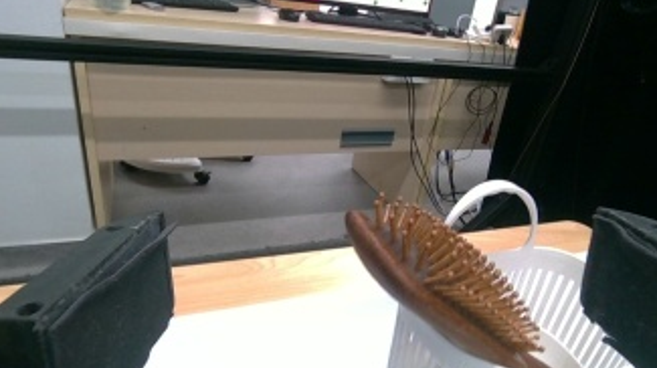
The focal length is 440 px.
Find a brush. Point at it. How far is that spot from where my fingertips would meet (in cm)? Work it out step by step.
Where the fingertips would meet: at (370, 225), depth ≈ 11.2 cm
Brush: at (441, 278), depth ≈ 19.9 cm
Ahead = object depth - fingertip depth = 19.9 - 11.2 = 8.7 cm
Right of the fingertips ≈ 4.1 cm
Down from the fingertips ≈ 2.9 cm
Distance = √(ahead² + right² + down²) = √(8.7² + 4.1² + 2.9²) = 10.0 cm
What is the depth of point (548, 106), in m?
1.337
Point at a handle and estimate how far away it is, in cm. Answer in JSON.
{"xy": [494, 187], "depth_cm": 29.0}
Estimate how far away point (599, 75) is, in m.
1.319
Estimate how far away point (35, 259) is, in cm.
127.5
